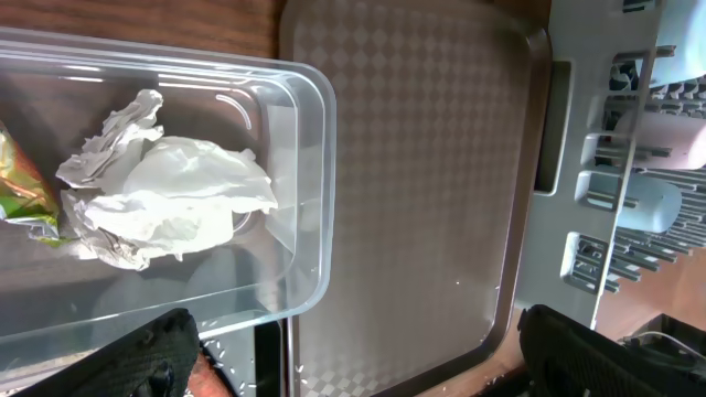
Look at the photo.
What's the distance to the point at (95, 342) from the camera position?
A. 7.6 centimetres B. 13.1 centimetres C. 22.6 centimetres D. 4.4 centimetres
C
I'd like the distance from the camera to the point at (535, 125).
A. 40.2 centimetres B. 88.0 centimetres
A
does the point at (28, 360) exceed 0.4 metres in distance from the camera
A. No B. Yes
A
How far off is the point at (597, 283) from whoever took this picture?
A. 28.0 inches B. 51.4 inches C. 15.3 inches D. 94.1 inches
C
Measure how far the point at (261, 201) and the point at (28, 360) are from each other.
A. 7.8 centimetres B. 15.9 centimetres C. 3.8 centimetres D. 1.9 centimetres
B
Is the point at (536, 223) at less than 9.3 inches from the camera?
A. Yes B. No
B
